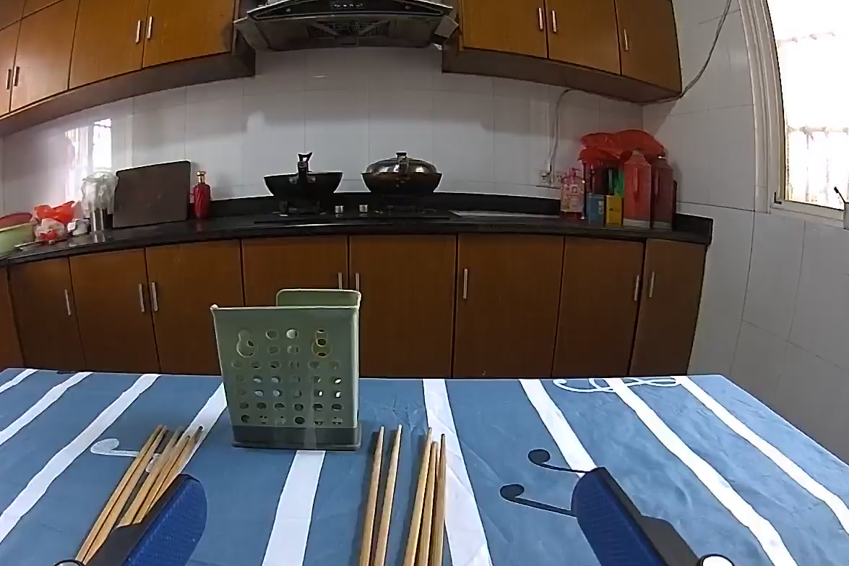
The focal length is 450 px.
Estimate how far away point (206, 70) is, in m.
1.574
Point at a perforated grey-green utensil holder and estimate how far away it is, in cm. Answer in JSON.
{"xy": [286, 356], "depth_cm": 39.5}
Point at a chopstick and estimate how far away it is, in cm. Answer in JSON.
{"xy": [375, 470], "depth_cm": 39.0}
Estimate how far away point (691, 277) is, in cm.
165.1
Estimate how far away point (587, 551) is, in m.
0.288
